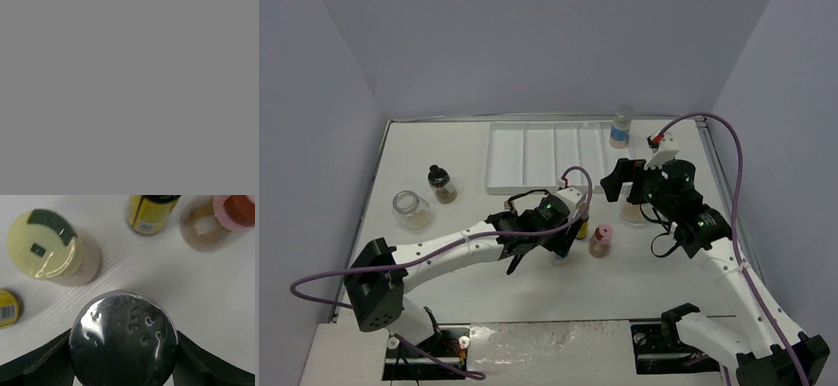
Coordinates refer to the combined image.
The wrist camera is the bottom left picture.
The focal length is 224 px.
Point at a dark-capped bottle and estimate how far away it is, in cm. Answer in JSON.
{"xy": [121, 357], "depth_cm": 11.1}
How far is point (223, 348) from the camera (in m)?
0.277
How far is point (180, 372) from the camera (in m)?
0.113
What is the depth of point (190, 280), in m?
0.264
